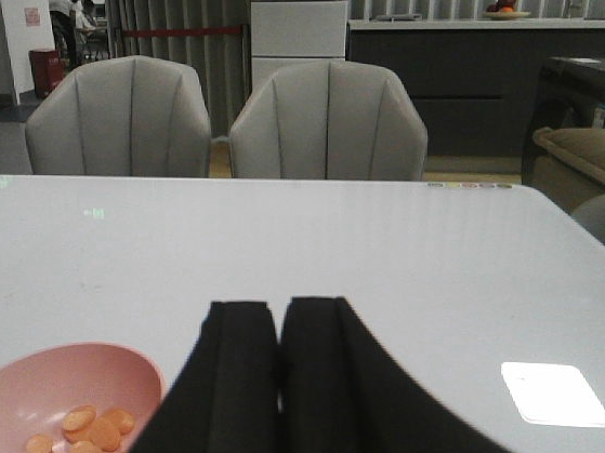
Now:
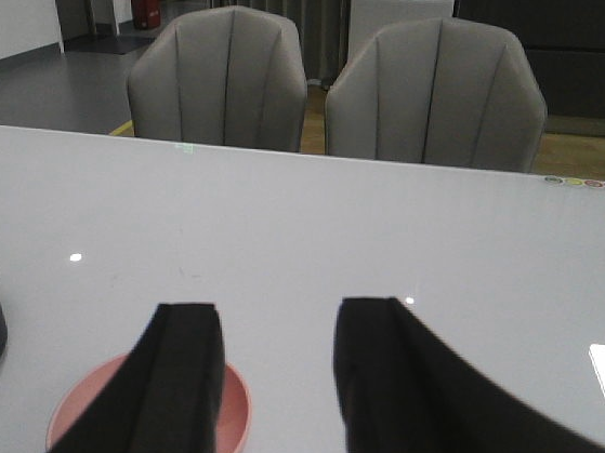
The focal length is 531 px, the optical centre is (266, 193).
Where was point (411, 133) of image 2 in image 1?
[313, 165]
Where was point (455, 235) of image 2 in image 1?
[352, 232]
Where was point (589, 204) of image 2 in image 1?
[468, 201]
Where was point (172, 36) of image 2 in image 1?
[72, 85]
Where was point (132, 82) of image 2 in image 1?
[30, 130]
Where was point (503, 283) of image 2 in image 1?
[397, 266]
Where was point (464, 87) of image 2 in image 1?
[355, 119]
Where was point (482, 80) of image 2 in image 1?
[370, 112]
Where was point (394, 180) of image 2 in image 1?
[295, 193]
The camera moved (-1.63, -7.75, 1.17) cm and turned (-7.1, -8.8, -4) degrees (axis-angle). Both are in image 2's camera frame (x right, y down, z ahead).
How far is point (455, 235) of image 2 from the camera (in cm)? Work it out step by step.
Match in image 1: (352, 232)
Lens distortion: small
With the camera's turn undone = (352, 232) rotated by (7.1, 8.8, 4) degrees = (438, 175)
Parallax in y = 175 - 235 = -60 px
Pixels from centre = 175 - 193 = -18 px
Depth = (focal length × move down - pixels from centre × move ahead) / parallax = (531 × (-7.75) - (-18) × 1.17) / (-60) = (-4115.25 - (-21.06)) / (-60) = -4094.19 / (-60) = 68.2 cm
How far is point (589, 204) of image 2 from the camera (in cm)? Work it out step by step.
Match in image 1: (468, 201)
Lens distortion: small
With the camera's turn undone = (468, 201) rotated by (7.1, 8.8, 4) degrees = (570, 151)
Parallax in y = 151 - 204 = -53 px
Pixels from centre = 151 - 193 = -42 px
Depth = (focal length × move down - pixels from centre × move ahead) / parallax = (531 × (-7.75) - (-42) × 1.17) / (-53) = (-4115.25 - (-49.14)) / (-53) = -4066.11 / (-53) = 76.7 cm
